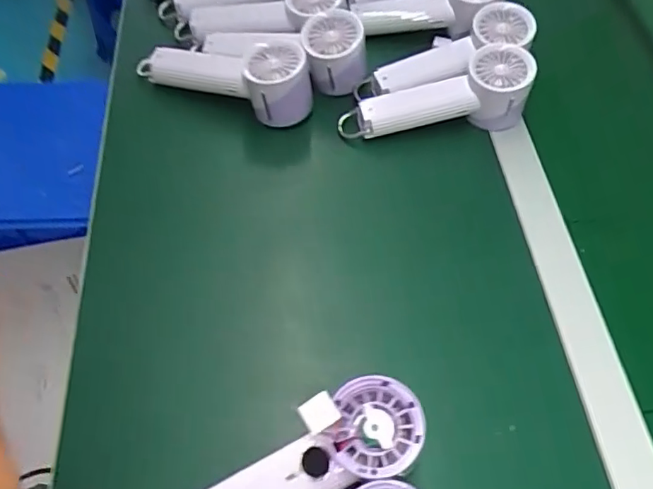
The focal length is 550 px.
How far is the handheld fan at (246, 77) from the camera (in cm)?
58.1
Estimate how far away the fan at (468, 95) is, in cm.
56.9
